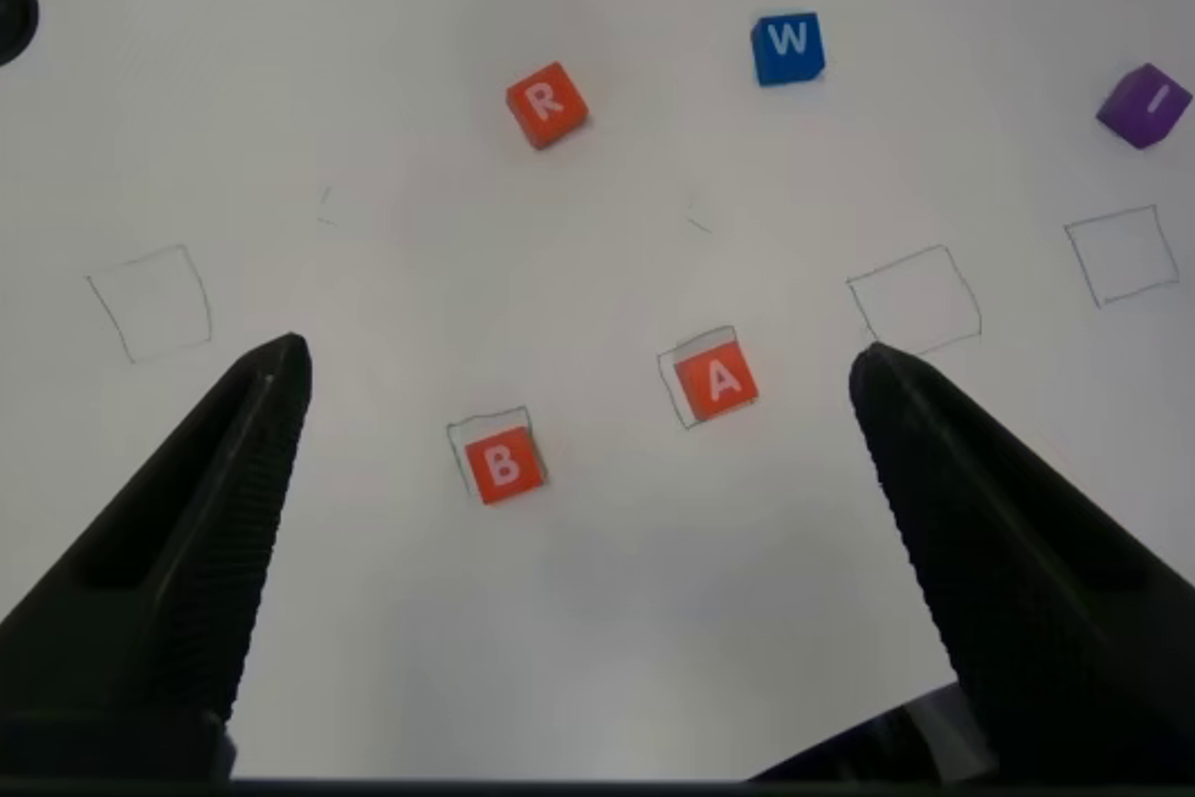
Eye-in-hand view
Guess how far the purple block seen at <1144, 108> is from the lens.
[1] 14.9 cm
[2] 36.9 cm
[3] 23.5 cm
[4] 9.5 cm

2

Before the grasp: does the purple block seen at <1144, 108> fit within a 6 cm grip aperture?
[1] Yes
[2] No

1

